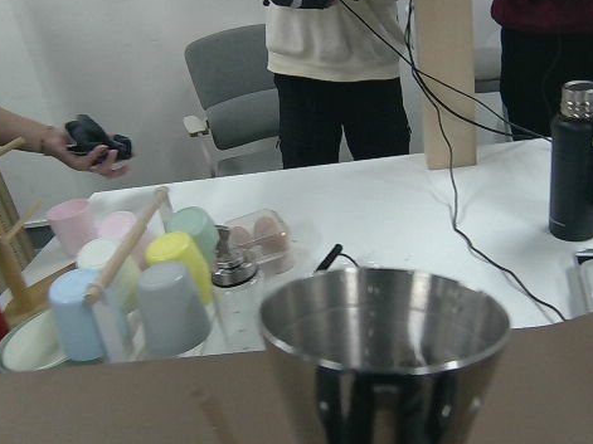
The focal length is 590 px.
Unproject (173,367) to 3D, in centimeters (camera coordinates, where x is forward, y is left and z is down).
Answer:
(58.6, 12.0, 14.2)

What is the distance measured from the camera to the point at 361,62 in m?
1.223

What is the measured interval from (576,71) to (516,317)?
2.595 ft

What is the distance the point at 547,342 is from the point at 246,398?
263 millimetres

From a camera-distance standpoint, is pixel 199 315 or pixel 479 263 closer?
pixel 199 315

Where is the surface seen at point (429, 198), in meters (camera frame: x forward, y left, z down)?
(0.947, -0.218, -0.039)

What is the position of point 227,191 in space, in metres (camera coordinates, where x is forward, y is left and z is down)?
(1.151, 0.135, -0.059)

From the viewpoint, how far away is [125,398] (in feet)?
1.859

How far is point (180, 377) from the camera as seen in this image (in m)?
0.571

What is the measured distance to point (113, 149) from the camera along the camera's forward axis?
0.992m

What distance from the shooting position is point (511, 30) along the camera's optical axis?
1.253 m

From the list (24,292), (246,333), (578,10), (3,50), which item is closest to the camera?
(246,333)

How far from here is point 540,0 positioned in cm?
115.6

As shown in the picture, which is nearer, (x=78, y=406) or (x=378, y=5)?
(x=78, y=406)

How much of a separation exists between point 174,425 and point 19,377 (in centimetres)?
21.6

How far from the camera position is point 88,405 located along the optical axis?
0.571 meters

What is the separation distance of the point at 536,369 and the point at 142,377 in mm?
363

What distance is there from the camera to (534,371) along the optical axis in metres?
0.469

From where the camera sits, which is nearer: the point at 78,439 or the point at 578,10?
the point at 78,439

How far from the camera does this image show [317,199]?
1.036 m

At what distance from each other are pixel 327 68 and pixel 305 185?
300 millimetres

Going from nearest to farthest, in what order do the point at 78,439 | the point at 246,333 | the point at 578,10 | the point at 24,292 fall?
the point at 78,439, the point at 246,333, the point at 24,292, the point at 578,10

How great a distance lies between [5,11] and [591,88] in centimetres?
218.2
